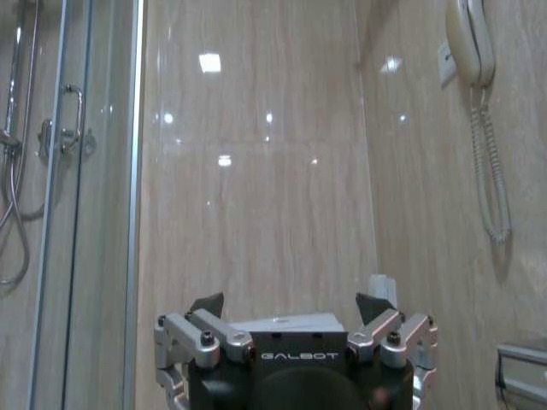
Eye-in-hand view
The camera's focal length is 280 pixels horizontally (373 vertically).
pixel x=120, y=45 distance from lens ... 1.27 meters
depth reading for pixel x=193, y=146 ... 1.23 meters
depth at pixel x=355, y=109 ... 1.35 meters
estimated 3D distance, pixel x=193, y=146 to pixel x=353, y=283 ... 0.84 meters
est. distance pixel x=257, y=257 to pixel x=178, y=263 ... 0.33 meters
